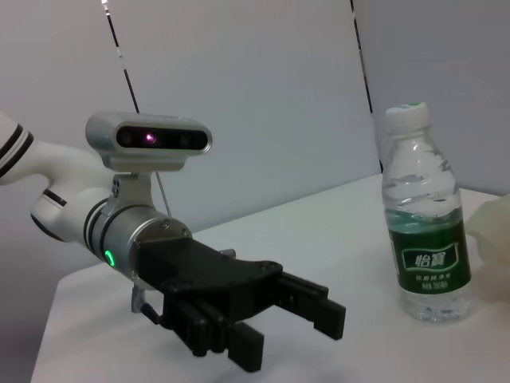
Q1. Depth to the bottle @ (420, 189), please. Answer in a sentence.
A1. From the viewpoint of this photo, the bottle @ (420, 189) is 38.1 centimeters away.

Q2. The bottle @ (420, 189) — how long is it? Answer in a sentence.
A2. Measured along its longest side, the bottle @ (420, 189) is about 18.0 centimeters.

